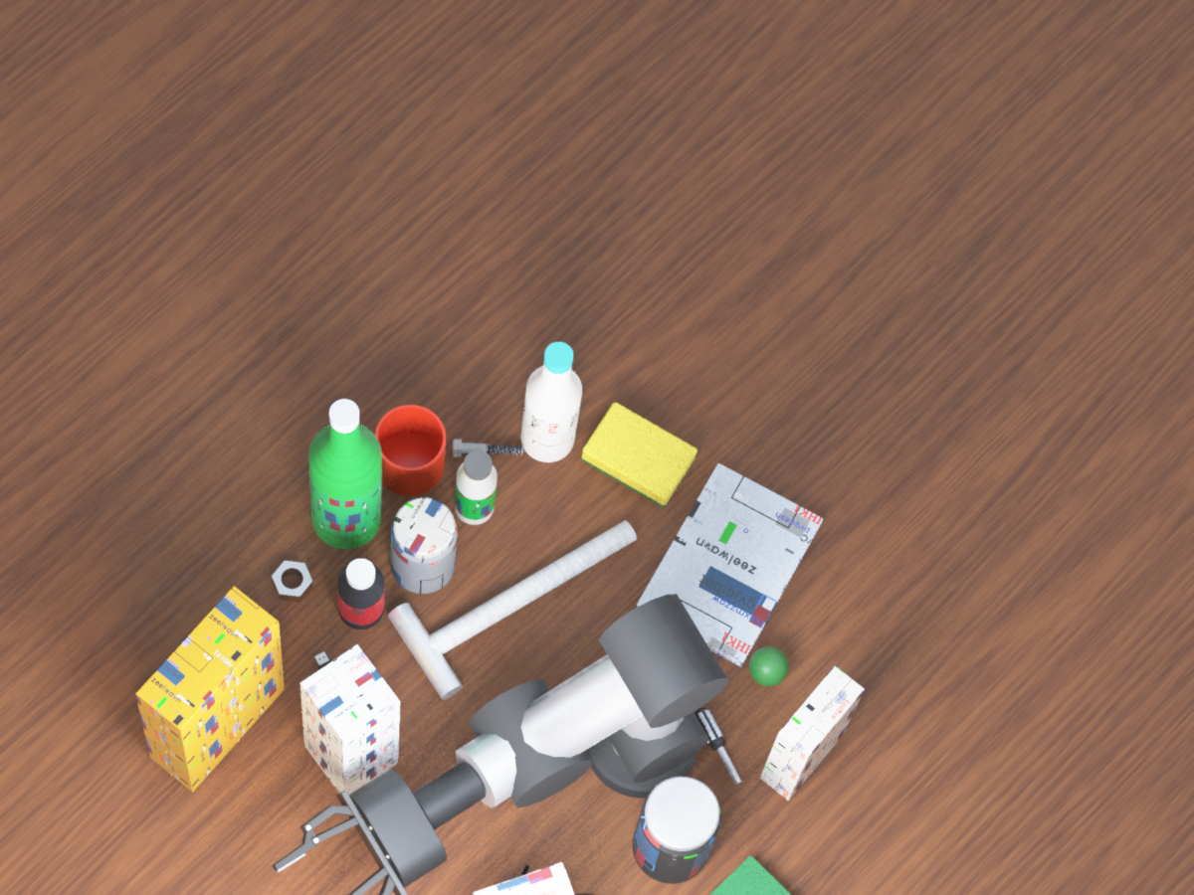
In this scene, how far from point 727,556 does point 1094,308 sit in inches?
21.05

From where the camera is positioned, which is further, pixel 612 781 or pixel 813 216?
pixel 813 216

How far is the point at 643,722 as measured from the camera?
127.43 inches

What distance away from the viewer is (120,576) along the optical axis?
3.457 meters

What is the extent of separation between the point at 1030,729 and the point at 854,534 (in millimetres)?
289

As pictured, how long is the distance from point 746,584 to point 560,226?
0.481 m

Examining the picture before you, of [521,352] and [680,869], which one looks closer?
[680,869]

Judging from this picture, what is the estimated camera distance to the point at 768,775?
339.2 cm

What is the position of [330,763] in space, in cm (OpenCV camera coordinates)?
(-27.7, 32.9, 331.8)

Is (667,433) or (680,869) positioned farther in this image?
(667,433)

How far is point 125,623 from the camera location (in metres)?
3.438

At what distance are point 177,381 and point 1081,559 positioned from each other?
1024 millimetres

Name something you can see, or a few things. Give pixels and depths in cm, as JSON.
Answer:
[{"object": "bottle", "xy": [360, 595], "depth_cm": 336.8}, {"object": "mug", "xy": [411, 449], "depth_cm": 353.0}]

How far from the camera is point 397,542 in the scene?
132.70 inches

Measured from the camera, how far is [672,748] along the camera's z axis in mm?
3281

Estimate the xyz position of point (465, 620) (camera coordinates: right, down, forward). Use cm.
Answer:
(-14.2, 18.6, 343.9)

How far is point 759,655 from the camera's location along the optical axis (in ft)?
11.259

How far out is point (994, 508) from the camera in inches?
139.93
